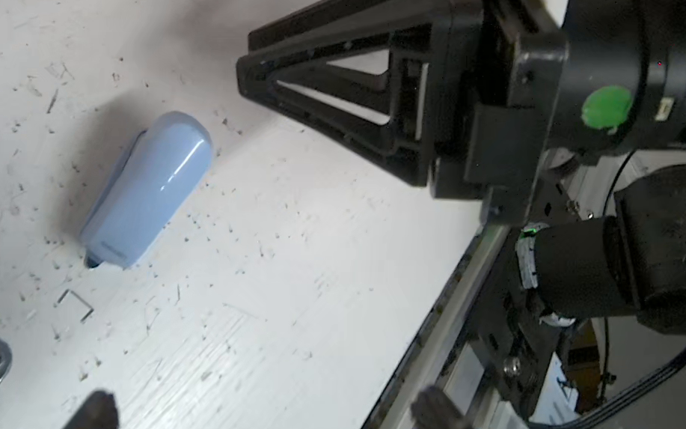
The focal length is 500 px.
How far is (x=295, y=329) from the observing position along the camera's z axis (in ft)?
0.872

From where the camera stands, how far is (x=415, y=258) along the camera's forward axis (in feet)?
1.124

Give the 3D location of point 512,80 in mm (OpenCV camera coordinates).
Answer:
(46, -36, 147)

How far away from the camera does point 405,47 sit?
164 millimetres

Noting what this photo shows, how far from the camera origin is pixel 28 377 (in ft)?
0.581

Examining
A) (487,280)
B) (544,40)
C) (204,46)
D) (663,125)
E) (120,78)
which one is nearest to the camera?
(544,40)

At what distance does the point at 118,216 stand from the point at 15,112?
0.062 m

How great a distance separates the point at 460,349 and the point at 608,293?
0.103 meters

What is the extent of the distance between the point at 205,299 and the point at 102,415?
147mm

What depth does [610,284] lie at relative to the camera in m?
0.367

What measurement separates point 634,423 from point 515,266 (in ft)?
0.599

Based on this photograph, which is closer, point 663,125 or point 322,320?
point 663,125

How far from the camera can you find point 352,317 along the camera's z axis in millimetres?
294

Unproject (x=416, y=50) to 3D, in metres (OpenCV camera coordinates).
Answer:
(0.023, -0.050, 0.163)

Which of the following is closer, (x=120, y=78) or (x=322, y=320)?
(x=120, y=78)

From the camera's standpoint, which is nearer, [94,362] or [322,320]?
[94,362]

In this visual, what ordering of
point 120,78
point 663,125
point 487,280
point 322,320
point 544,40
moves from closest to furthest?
point 544,40 → point 663,125 → point 120,78 → point 322,320 → point 487,280

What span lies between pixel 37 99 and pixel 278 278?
0.456ft

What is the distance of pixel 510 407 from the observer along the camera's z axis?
370 millimetres

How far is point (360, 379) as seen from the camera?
0.290 meters

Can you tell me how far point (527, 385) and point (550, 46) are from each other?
0.921 feet

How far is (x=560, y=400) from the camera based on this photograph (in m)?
0.418

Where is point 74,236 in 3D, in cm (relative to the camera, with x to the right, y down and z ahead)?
(-10.8, 0.8, 19.4)
